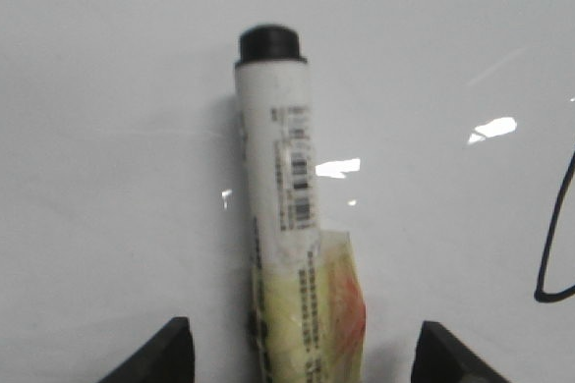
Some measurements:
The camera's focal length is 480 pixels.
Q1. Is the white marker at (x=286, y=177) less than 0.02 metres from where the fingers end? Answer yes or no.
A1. No

